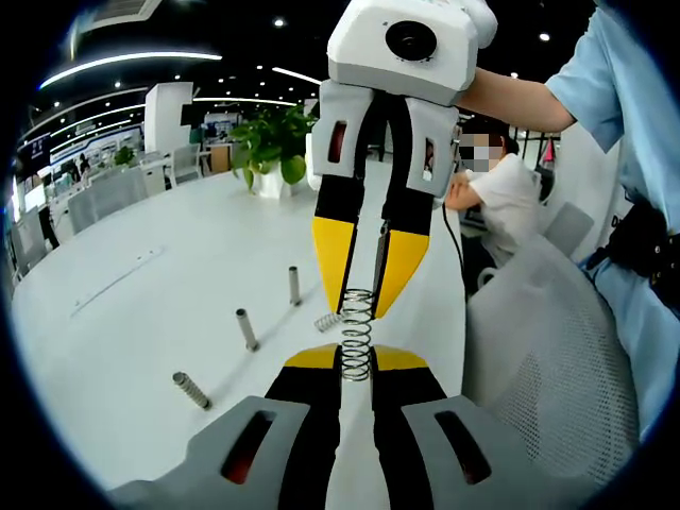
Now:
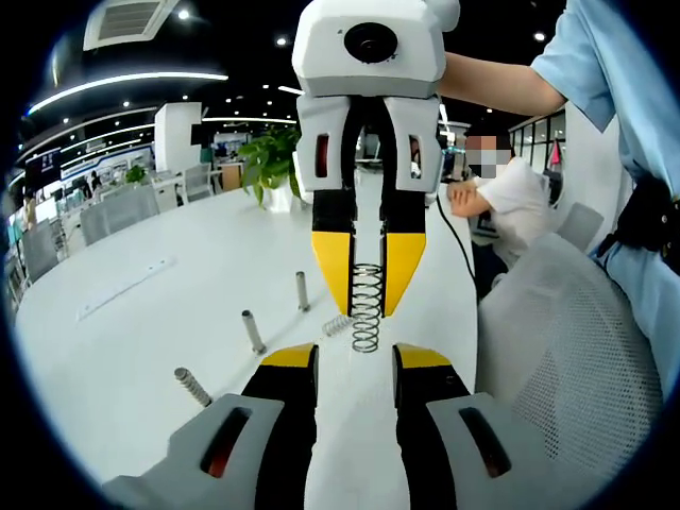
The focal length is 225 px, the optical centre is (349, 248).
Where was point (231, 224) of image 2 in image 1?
[220, 210]
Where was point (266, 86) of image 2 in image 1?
[259, 67]
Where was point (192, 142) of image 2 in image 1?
[182, 123]
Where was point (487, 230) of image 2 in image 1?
[475, 221]
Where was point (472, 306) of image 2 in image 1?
[460, 304]
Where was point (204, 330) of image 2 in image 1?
[197, 326]
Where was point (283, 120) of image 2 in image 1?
[275, 101]
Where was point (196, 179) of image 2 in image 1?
[184, 159]
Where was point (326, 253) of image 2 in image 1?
moved
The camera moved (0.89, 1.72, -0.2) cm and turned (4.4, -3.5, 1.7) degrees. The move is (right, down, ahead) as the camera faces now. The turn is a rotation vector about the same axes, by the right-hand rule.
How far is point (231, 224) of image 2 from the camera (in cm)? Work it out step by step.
Match in image 1: (220, 210)
Lens distortion: too large to triangulate
Depth by eye ≈ 61.1 cm
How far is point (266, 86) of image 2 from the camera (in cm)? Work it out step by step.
Match in image 1: (259, 67)
Lens distortion: too large to triangulate
Depth by eye ≈ 414.8 cm
